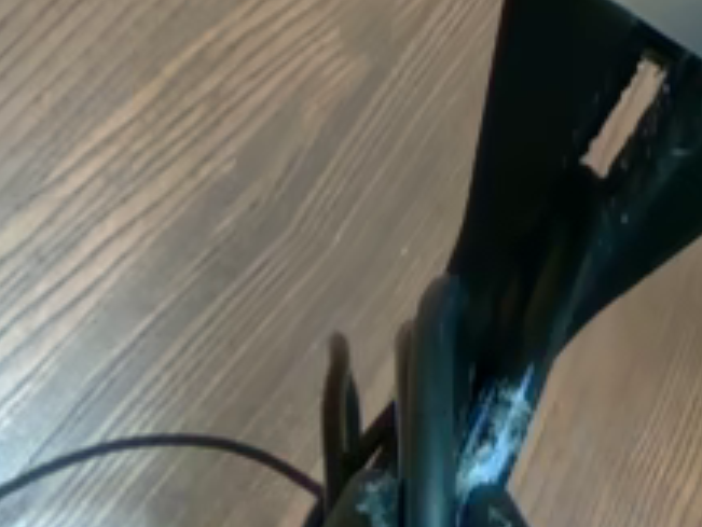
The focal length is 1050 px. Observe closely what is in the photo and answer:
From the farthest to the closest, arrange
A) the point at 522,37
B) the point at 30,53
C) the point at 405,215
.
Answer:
the point at 405,215, the point at 30,53, the point at 522,37

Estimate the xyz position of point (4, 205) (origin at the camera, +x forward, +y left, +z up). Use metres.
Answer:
(0.446, 0.141, 0.025)

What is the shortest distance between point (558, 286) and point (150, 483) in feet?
0.976

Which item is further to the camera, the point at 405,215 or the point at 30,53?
the point at 405,215

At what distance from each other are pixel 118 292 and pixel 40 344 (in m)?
0.037

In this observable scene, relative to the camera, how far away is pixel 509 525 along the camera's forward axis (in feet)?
0.271

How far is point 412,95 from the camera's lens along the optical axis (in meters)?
0.535

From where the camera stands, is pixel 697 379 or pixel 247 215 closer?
pixel 247 215

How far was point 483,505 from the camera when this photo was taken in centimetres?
8.6

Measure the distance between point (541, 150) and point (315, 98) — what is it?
14.61 inches

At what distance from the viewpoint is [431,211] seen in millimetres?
512

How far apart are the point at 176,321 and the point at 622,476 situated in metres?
0.215

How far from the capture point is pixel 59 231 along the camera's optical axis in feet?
1.474

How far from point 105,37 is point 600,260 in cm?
38.2

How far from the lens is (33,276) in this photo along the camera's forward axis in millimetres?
438

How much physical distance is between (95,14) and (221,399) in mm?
190

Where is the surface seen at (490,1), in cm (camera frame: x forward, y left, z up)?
(57.9, -7.9, 14.8)

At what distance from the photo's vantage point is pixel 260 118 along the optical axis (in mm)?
501

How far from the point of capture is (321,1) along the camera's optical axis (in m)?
0.540

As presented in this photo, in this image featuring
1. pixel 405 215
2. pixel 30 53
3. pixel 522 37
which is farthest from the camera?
pixel 405 215

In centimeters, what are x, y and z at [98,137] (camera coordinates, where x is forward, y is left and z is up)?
(47.2, 11.0, 5.7)

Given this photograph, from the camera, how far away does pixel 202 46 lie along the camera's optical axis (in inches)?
19.93
